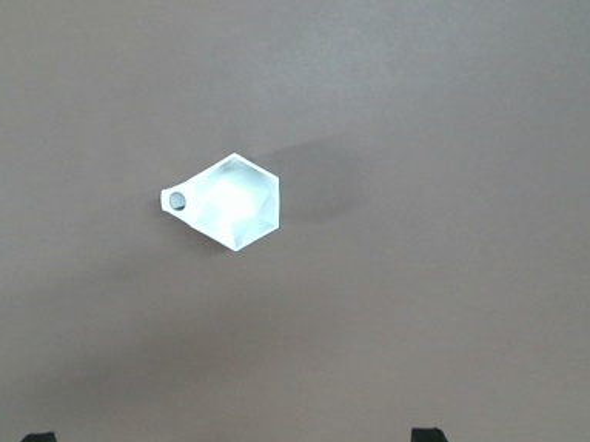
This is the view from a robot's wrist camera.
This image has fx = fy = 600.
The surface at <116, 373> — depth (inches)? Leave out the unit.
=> 25.5
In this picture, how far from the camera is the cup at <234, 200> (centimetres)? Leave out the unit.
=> 61.4
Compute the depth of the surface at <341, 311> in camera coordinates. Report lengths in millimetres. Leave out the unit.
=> 644
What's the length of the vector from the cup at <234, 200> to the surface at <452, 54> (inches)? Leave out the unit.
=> 10.4
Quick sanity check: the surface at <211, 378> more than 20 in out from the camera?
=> Yes
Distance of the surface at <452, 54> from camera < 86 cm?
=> Yes
